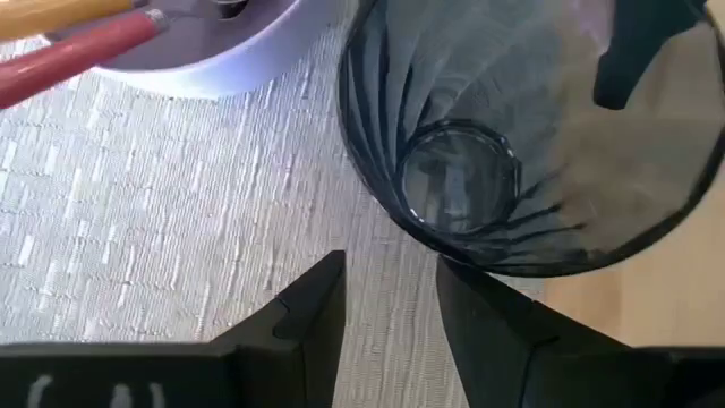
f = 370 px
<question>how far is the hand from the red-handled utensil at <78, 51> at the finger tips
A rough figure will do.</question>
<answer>Around 0.13 meters to the red-handled utensil at <78, 51>.</answer>
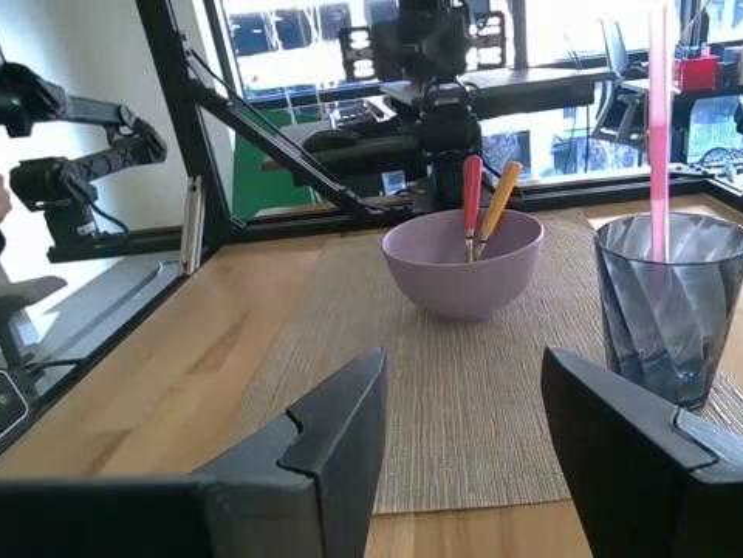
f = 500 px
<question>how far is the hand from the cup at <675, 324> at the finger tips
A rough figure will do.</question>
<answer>Around 0.23 meters to the cup at <675, 324>.</answer>
